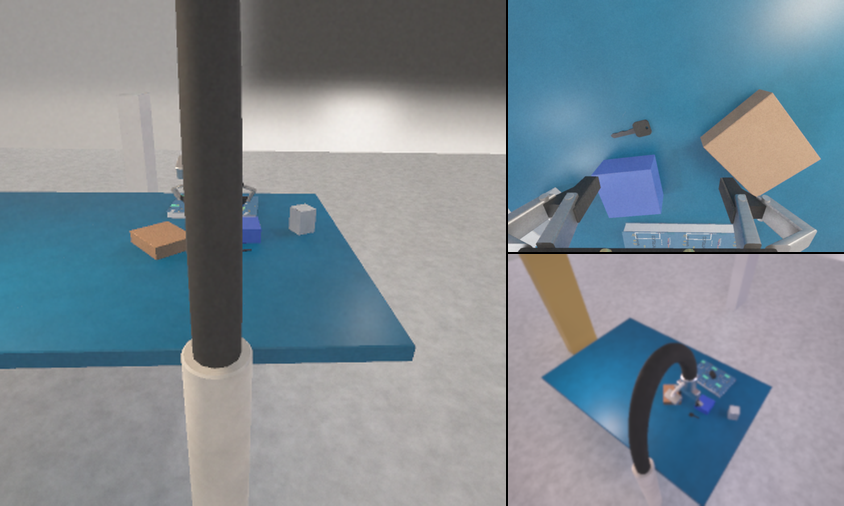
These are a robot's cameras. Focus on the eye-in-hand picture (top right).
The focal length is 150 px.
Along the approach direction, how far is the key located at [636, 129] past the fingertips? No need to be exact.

9 cm

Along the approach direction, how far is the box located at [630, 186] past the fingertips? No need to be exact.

6 cm

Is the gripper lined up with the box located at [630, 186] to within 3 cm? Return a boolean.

False

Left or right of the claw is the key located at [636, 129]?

Left

